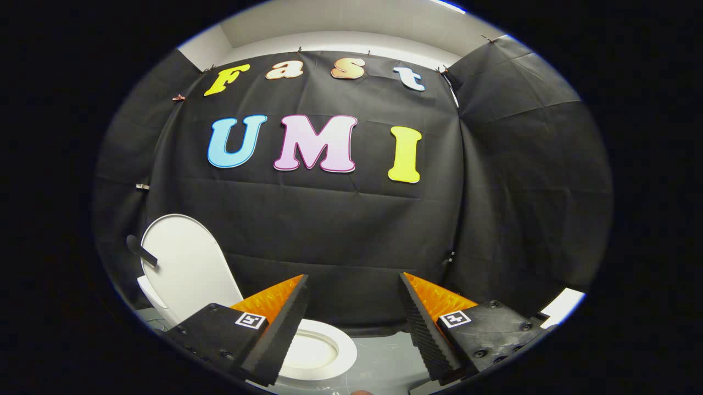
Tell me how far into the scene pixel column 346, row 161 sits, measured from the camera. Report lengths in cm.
around 74.1 cm
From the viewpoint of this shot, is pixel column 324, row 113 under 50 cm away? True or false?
false
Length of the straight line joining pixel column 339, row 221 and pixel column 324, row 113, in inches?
around 22.8 in
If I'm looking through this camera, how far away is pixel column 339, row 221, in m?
around 0.741 m
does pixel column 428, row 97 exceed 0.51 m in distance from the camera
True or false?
true
